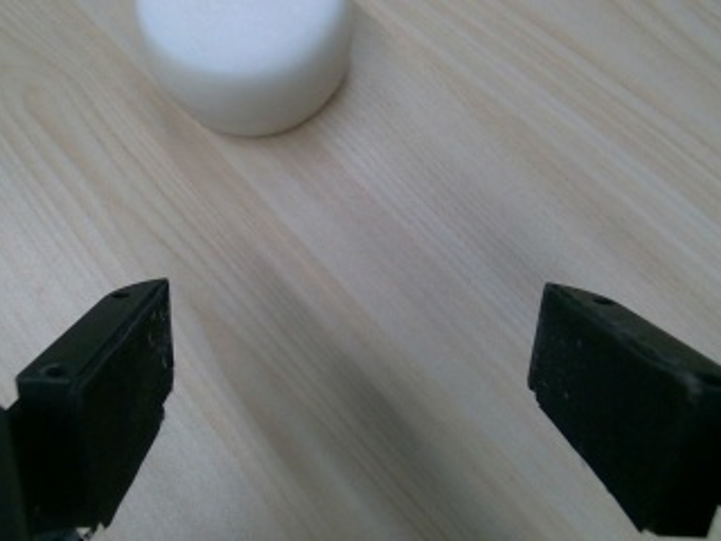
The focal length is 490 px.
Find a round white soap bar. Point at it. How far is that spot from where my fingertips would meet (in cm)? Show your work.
Where the fingertips would meet: pixel (342, 298), depth ≈ 11.2 cm
Round white soap bar: pixel (248, 57), depth ≈ 13.4 cm
Forward = object depth - fingertip depth = 13.4 - 11.2 = 2.2 cm
Right of the fingertips ≈ -2.4 cm
Down from the fingertips ≈ -6.5 cm
Straight-line distance = sqrt(forward^2 + right^2 + down^2) = sqrt(2.2^2 + (-2.4)^2 + (-6.5)^2) = 7.3 cm
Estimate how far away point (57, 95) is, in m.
0.174
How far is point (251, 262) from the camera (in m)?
0.157
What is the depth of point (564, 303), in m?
0.086
